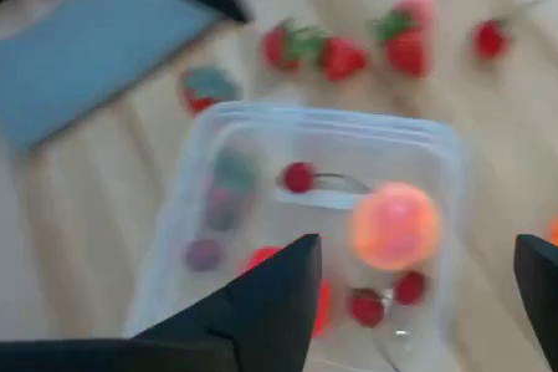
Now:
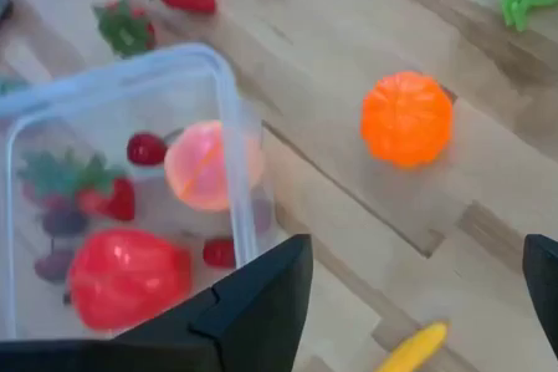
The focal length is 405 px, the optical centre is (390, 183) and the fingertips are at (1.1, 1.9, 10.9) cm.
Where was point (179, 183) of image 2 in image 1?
[363, 236]
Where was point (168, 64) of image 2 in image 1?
[404, 129]
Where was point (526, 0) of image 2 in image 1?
out of view
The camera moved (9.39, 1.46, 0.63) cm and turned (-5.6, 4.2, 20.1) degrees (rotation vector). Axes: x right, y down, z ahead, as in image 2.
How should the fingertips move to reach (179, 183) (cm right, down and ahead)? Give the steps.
Match in image 1: (363, 236)
Lens distortion: small
Without the rotation = (363, 236) rotated by (5.6, -4.2, -20.1) degrees = (347, 208)
Parallax in x = 347 − 179 = 168 px
Pixels from centre = 347 − 390 = -43 px
Depth = (focal length × move right − pixels from centre × move ahead) / parallax = (405 × 9.39 − (-43) × 0.63) / 168 = (3802.95 − (-27.09)) / 168 = 3830.04 / 168 = 22.8 cm
Right of the camera = (x − centre x) × depth / focal length = (179 − 390) × 22.8 / 405 = -11.9 cm
Down from the camera = (y − centre y) × depth / focal length = (183 − 183) × 22.8 / 405 = 0.0 cm
Offset = (right, down, depth) − fingertips = (-11.9, 0.0, 22.8) − (1.1, 1.9, 10.9) = (-13.0, -1.9, 11.9) cm
Between the fingers? no
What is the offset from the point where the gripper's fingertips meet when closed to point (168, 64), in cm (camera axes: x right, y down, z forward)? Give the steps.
Match in image 1: (404, 129)
Lens distortion: small
Without the rotation = (404, 129) rotated by (5.6, -4.2, -20.1) degrees = (348, 92)
Parallax in x = 348 − 168 = 180 px
Pixels from centre = 348 − 390 = -42 px
Depth = (focal length × move right − pixels from centre × move ahead) / parallax = (405 × 9.39 − (-42) × 0.63) / 180 = (3802.95 − (-26.46)) / 180 = 3829.41 / 180 = 21.3 cm
Right of the camera = (x − centre x) × depth / focal length = (168 − 390) × 21.3 / 405 = -11.7 cm
Down from the camera = (y − centre y) × depth / focal length = (64 − 183) × 21.3 / 405 = -6.3 cm
Offset = (right, down, depth) − fingertips = (-11.7, -6.3, 21.3) − (1.1, 1.9, 10.9) = (-12.8, -8.2, 10.4) cm
Between the fingers? no
